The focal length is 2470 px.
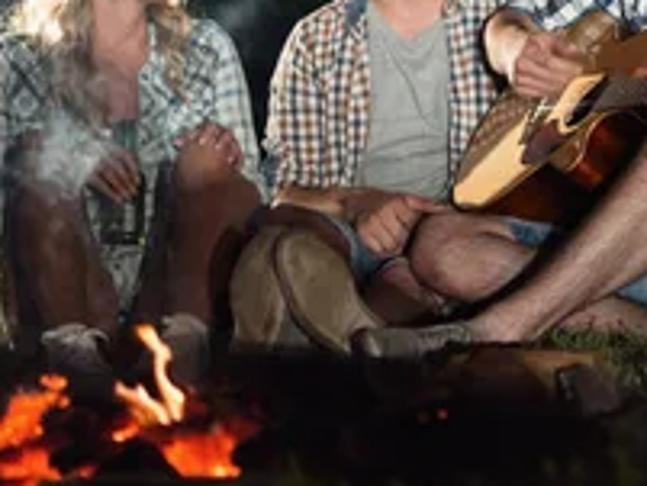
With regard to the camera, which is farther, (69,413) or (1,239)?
(1,239)

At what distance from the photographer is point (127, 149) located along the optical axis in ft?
23.8

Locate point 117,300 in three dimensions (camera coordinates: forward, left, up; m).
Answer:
(7.30, 0.60, -0.17)

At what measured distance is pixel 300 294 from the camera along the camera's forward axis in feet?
21.1

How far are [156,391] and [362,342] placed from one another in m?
1.14

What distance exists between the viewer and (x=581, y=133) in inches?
268

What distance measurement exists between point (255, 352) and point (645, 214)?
1.10 meters

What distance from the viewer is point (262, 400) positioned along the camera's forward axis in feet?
17.0

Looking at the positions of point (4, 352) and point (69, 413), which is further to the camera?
point (4, 352)

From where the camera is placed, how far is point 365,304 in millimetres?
6732

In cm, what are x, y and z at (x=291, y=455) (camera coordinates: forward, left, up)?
(465, 6, -40)

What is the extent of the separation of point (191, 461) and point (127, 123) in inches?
104

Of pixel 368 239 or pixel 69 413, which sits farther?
pixel 368 239

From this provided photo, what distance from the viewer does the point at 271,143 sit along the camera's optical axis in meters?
7.59

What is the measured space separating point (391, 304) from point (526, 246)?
0.41 m

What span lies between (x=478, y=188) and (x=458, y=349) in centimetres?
114

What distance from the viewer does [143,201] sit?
731 cm

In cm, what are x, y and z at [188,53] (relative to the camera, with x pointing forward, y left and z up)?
(736, 40, 56)

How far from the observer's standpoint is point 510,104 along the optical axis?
285 inches

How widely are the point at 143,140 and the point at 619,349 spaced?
1.67m

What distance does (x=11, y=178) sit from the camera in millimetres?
7214
